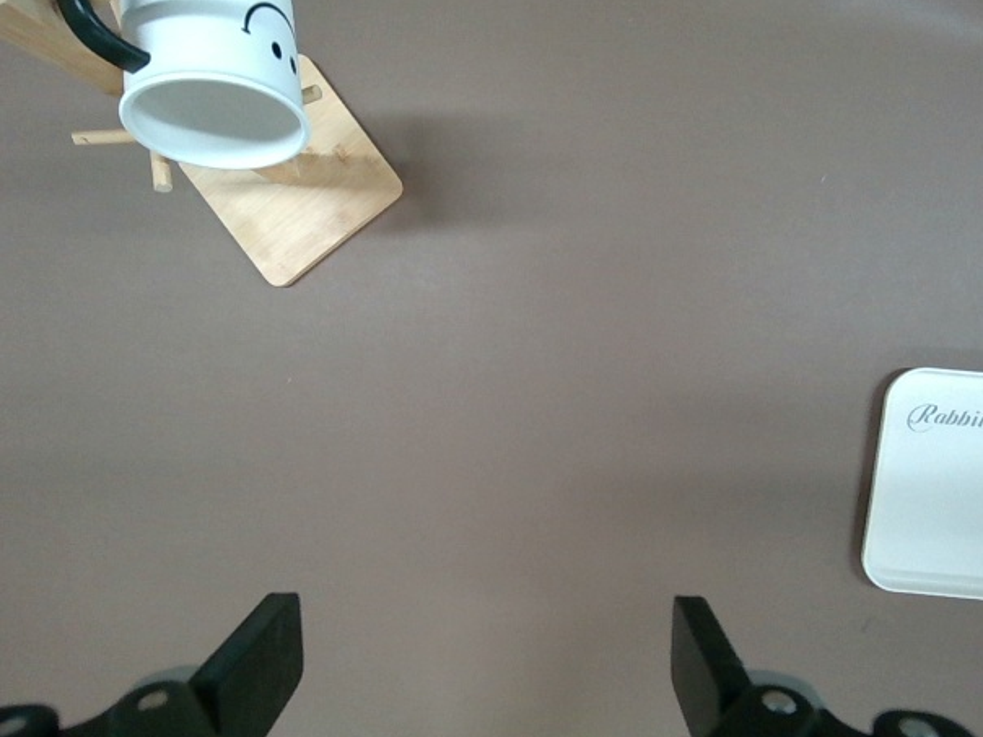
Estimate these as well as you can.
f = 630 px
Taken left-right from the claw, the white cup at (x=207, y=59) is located 141 mm to the left.
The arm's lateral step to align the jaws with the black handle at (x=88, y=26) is 181 mm to the left.
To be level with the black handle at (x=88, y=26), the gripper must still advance 128 mm.
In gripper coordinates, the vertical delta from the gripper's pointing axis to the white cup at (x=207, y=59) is 207 mm up.
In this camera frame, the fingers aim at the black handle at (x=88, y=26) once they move up.
